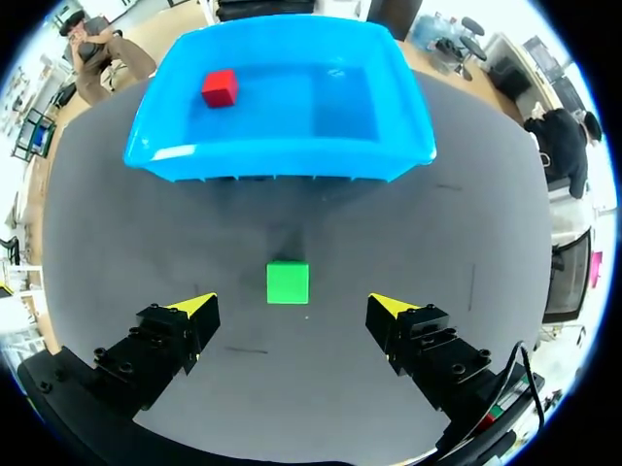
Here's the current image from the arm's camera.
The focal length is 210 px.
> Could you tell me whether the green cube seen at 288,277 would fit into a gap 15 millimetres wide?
No.
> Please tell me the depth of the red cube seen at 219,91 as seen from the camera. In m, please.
Approximately 0.158 metres.
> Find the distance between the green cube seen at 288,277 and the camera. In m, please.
Approximately 0.143 metres.
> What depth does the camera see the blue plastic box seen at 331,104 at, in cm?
Approximately 18.4 centimetres.
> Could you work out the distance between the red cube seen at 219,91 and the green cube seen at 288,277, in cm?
Approximately 18.2 centimetres.
